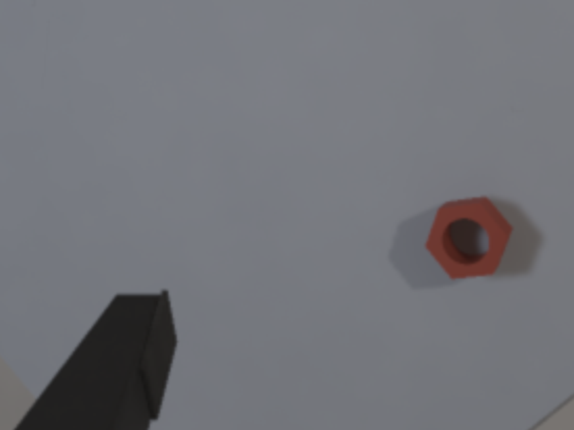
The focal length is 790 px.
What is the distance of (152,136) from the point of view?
33.3cm

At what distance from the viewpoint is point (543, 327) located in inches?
11.09

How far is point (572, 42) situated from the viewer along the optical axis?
258 mm

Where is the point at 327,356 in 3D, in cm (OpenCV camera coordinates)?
(1.7, 5.6, 32.0)

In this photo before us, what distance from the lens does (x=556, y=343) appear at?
0.922 feet

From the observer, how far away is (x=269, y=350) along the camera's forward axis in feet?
1.084

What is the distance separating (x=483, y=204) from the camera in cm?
27.1

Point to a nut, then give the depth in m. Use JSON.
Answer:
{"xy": [452, 252], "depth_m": 0.282}

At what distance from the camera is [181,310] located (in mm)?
344

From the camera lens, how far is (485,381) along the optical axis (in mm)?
295

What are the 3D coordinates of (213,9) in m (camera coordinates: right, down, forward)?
(-0.029, -0.081, 0.310)
